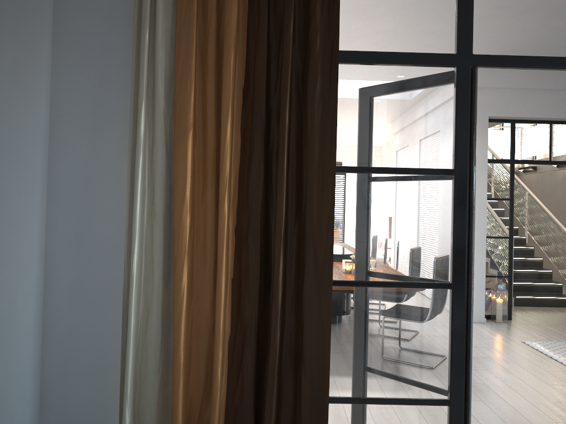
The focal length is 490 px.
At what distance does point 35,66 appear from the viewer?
1.86 m

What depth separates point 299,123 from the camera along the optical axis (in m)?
1.89

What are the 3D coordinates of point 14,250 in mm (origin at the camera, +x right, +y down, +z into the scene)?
(-955, 182, 1744)

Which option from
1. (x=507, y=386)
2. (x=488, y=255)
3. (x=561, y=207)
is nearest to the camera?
(x=507, y=386)

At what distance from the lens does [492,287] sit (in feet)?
21.6

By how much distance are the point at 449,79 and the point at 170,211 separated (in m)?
1.37

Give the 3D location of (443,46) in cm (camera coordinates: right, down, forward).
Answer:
(73, -69, 223)

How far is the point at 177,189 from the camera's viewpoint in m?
1.87

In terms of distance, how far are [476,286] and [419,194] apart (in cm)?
474

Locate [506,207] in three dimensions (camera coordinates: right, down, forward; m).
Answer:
(3.01, 0.12, 6.61)

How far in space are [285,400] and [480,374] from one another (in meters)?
3.13

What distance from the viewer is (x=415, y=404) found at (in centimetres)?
219

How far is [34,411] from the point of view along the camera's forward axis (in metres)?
1.92

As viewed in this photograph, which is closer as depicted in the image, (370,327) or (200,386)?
(200,386)

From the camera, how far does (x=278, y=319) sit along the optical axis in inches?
71.5

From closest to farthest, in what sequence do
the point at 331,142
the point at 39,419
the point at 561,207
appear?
1. the point at 331,142
2. the point at 39,419
3. the point at 561,207

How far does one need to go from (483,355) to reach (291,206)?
394 cm

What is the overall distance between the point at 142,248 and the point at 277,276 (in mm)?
539

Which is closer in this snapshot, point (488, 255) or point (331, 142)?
point (331, 142)

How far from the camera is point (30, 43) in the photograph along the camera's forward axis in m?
1.81

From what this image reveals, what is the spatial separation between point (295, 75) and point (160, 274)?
3.06 ft

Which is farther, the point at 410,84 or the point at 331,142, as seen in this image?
the point at 410,84

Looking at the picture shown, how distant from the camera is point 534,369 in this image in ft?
14.8
